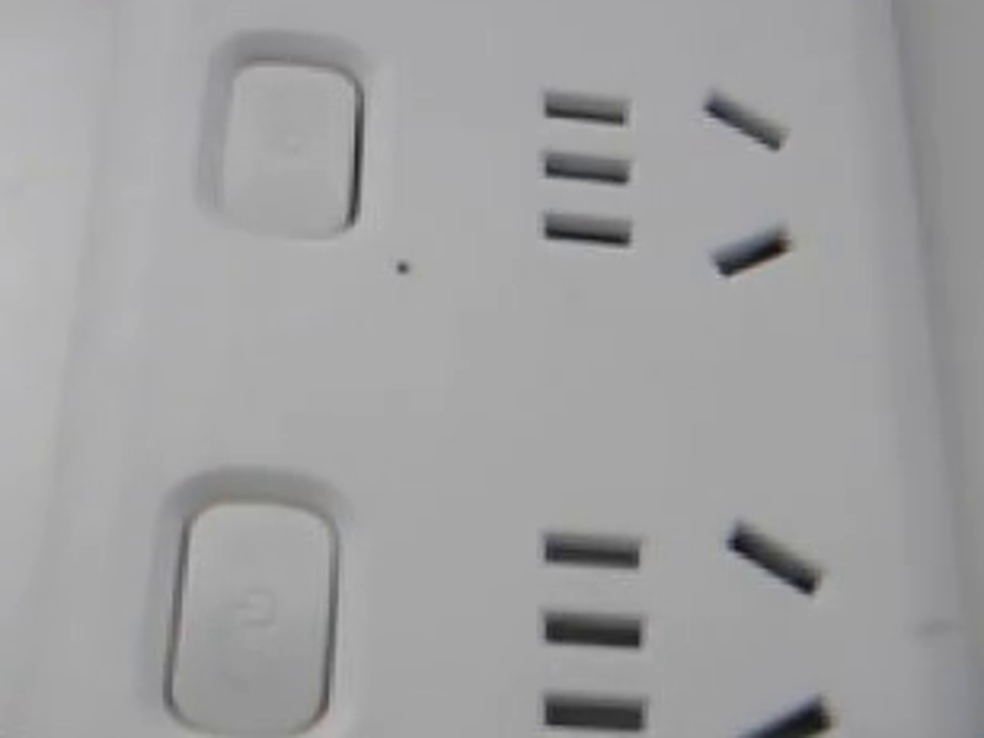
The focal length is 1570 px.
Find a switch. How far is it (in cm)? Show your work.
Position in the image: (263, 557)
Edges: (245, 737), (261, 504)
Size in the image = √((261 − 245)² + (737 − 504)²) = 234 px
Real size ≈ 1.6 cm
Depth = focal length × real size ÷ size in the image = 1570 × 1.6 ÷ 234 = 10.7 cm
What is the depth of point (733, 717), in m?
0.107
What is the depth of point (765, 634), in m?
0.110
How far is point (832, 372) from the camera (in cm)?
12.0
